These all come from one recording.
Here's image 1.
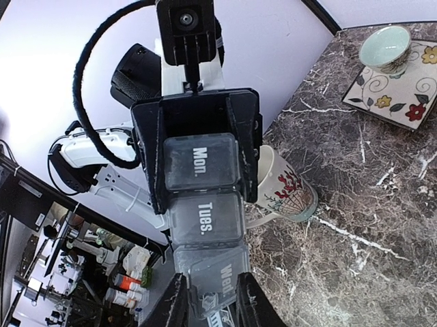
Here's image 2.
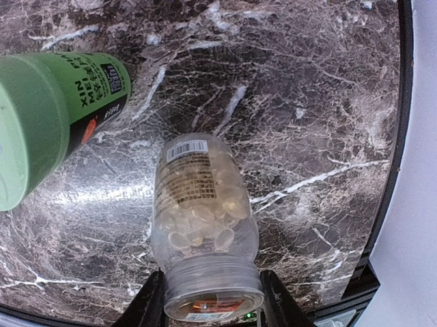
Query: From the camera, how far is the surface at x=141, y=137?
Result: Somewhere near 0.157 metres.
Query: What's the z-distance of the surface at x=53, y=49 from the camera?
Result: I'd estimate 0.125 metres.
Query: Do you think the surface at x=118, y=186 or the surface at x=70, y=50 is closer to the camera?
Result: The surface at x=70, y=50.
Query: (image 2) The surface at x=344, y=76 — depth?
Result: 0.145 metres or so.
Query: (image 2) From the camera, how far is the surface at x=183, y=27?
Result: That's 0.128 metres.
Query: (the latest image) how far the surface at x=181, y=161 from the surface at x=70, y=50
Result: I'd say 0.111 metres.
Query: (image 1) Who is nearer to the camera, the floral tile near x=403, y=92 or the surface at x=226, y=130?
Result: Closer: the surface at x=226, y=130
